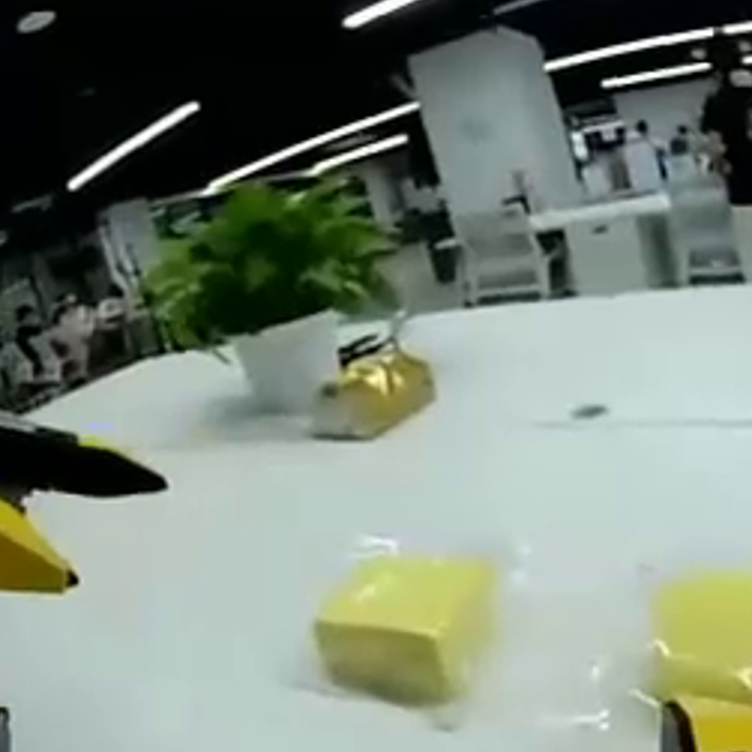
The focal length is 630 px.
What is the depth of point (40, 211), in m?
4.954
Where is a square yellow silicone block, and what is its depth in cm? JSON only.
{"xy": [405, 627], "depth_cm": 31.5}
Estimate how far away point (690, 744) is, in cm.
7.6
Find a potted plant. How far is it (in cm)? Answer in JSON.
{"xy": [286, 259], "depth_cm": 83.6}
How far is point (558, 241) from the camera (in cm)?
315.5
